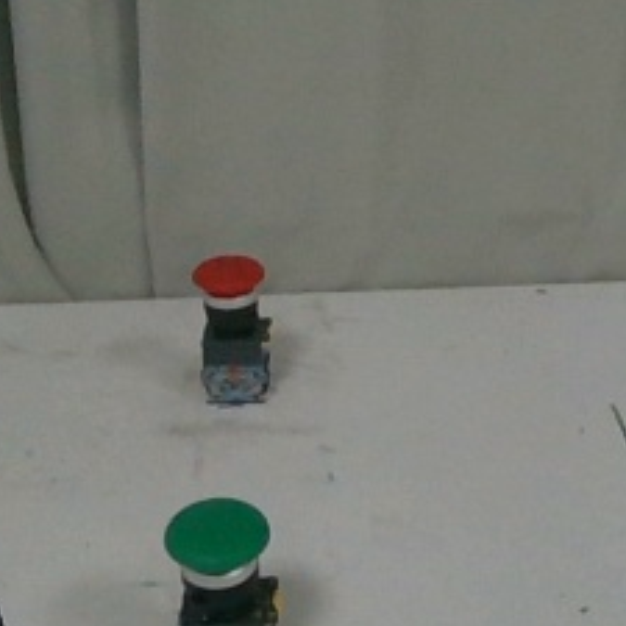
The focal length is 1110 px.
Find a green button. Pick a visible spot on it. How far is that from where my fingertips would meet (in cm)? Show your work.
Where the fingertips would meet: pixel (402, 610), depth ≈ 10.0 cm
Green button: pixel (218, 535), depth ≈ 39.7 cm
Forward = object depth - fingertip depth = 39.7 - 10.0 = 29.7 cm
Right of the fingertips ≈ -4.3 cm
Down from the fingertips ≈ 4.0 cm
Distance = √(forward² + right² + down²) = √(29.7² + (-4.3)² + 4.0²) = 30.3 cm
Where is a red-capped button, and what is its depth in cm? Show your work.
Position in the image: (223, 276)
Edge pixels: (193, 276), (262, 276)
Size in pixels = 262 - 193 = 69 px
Actual size ≈ 3.7 cm
Depth = focal length · actual size / size in pixels = 1110 · 3.7 / 69 = 59.5 cm
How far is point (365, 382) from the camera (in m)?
0.62
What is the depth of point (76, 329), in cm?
68.4
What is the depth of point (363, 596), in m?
0.48
